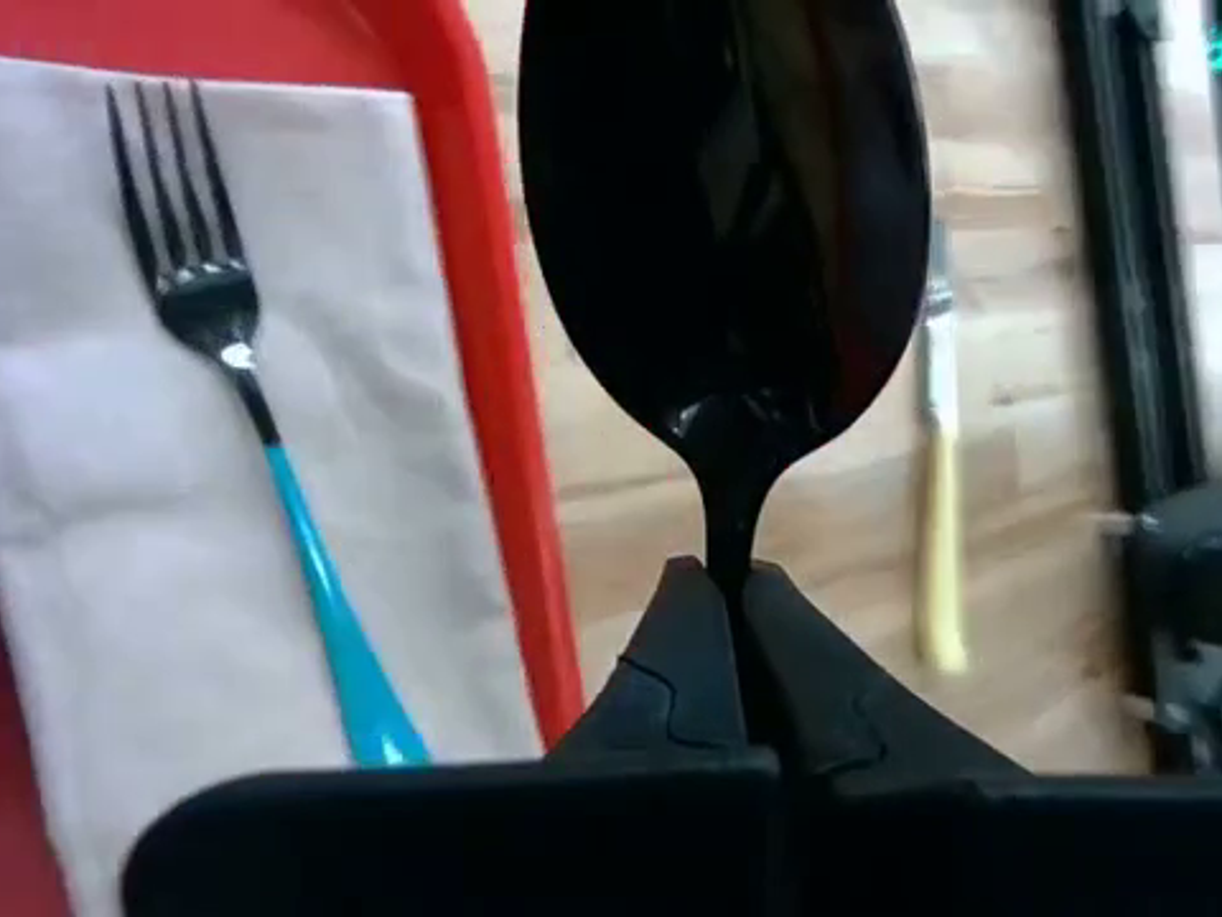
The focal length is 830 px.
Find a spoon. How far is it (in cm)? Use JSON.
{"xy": [726, 143], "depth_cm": 9.1}
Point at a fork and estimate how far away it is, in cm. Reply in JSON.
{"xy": [194, 268], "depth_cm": 21.7}
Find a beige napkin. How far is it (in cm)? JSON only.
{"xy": [154, 607], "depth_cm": 20.8}
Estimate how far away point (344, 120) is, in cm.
23.8
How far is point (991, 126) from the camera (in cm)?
43.4
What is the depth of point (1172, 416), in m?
0.500
